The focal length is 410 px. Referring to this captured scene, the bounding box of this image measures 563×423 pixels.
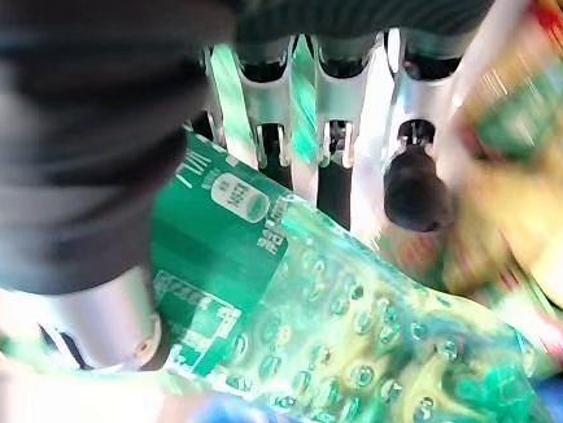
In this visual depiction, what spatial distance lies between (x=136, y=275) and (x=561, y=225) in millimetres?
424

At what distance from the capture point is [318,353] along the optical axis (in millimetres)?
113

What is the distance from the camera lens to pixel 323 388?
0.373ft

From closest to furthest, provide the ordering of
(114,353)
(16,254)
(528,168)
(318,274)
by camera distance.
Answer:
(16,254), (114,353), (318,274), (528,168)

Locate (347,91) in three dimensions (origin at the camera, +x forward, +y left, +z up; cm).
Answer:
(14.0, -2.1, 3.8)

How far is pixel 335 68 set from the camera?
13.3 cm

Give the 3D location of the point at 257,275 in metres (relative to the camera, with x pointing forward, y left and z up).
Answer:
(0.106, 0.006, -0.017)

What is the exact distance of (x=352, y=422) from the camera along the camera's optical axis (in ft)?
0.382

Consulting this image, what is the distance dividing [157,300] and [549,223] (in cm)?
40.6

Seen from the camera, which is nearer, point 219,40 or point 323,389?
point 219,40

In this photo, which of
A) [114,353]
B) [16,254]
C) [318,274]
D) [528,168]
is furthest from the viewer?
[528,168]

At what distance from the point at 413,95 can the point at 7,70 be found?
115 millimetres

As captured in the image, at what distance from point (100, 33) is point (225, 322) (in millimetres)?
75

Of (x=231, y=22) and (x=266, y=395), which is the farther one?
(x=266, y=395)

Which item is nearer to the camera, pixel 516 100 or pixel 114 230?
pixel 114 230

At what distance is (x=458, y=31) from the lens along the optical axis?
9.3 centimetres

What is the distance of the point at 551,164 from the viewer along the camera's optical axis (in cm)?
39.9

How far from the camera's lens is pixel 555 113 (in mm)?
396

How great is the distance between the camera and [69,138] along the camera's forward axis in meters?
0.049

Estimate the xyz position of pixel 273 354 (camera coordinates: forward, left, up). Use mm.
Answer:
(108, 2, -39)

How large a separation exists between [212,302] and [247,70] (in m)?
0.075

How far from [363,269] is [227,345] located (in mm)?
45

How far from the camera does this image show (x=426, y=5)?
0.264 feet
